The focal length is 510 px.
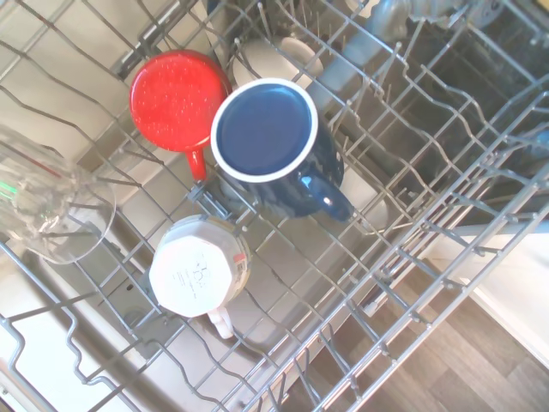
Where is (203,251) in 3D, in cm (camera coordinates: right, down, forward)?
(-5.7, 3.1, 37.5)

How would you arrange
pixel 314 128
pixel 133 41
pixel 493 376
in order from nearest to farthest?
pixel 314 128
pixel 133 41
pixel 493 376

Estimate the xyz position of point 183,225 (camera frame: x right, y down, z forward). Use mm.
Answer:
(-81, 13, 421)

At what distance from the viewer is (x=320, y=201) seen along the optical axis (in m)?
0.382

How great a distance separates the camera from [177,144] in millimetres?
422

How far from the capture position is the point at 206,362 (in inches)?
24.03

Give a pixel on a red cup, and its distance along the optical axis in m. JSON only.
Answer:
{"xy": [176, 99], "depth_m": 0.416}

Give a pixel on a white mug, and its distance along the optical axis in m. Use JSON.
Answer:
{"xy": [199, 265], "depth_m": 0.376}

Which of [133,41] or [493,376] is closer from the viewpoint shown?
[133,41]

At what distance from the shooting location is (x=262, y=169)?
14.81 inches

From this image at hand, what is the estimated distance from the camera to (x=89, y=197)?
0.456m

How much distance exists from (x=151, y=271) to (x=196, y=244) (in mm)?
38

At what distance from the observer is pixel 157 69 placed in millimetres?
411

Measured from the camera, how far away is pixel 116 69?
50.9 centimetres

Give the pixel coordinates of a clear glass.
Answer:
(51, 215)

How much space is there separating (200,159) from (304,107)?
0.373 feet

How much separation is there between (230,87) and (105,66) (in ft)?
0.467

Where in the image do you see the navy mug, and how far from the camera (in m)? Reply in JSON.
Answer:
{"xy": [275, 145], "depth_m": 0.378}

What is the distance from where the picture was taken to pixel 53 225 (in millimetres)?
433

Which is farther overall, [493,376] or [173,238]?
[493,376]

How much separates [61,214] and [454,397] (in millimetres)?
1004
